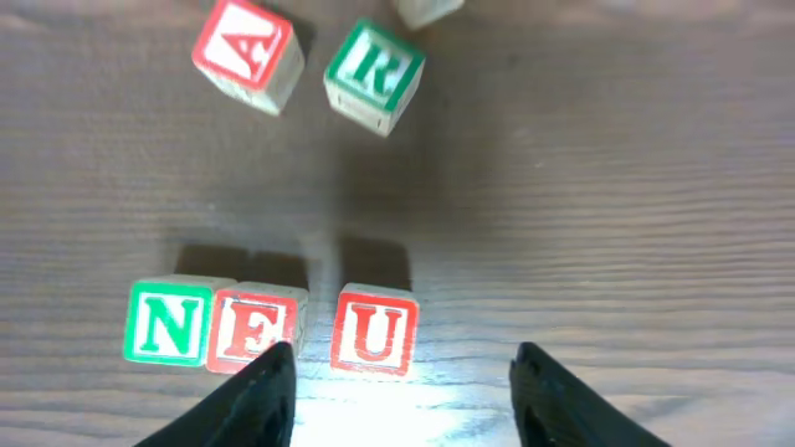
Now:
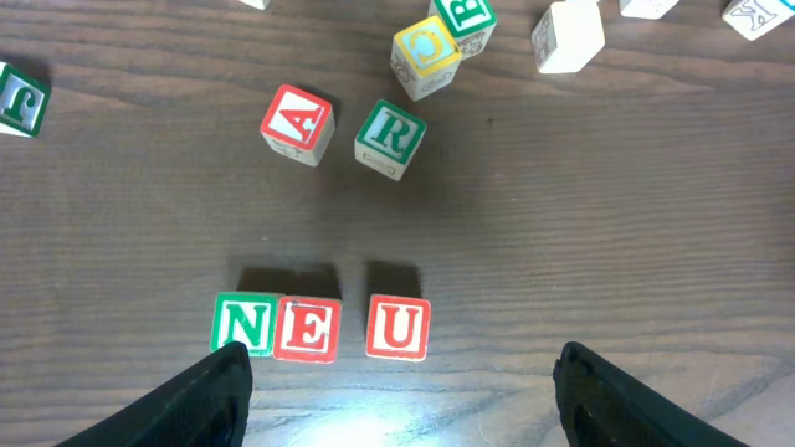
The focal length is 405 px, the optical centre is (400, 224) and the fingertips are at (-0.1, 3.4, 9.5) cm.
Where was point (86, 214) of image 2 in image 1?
out of view
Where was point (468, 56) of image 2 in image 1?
out of view
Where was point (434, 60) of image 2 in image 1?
out of view
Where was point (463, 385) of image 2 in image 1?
[460, 401]
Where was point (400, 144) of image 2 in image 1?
[386, 85]
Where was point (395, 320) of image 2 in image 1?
[370, 326]
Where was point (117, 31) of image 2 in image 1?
out of view
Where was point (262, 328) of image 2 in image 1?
[192, 330]
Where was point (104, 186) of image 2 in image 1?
[2, 133]
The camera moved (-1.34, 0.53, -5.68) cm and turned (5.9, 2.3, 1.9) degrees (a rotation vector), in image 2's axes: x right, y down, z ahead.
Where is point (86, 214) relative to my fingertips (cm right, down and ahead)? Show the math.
Same point in image 1: out of view, so can't triangulate
Depth by eye ≈ 22.3 cm
Right of the camera ≈ -17.5 cm
Down from the camera ≈ -0.6 cm
From the fingertips = (right, down, depth) - fingertips = (-17.5, -0.6, 22.3) - (-0.1, 3.4, 9.5) = (-17.4, -4.0, 12.8) cm
If I closed now, would that point be between the fingertips? no
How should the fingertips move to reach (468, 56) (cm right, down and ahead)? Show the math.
Same point in image 1: out of view, so can't triangulate
Depth by eye ≈ 25.7 cm
Right of the camera = (x - centre x) · depth / focal length = (468 - 400) · 25.7 / 405 = 4.3 cm
Down from the camera = (y - centre y) · depth / focal length = (56 - 224) · 25.7 / 405 = -10.7 cm
From the fingertips = (right, down, depth) - fingertips = (4.3, -10.7, 25.7) - (-0.1, 3.4, 9.5) = (4.4, -14.1, 16.2) cm
If I closed now, would that point be between the fingertips? no
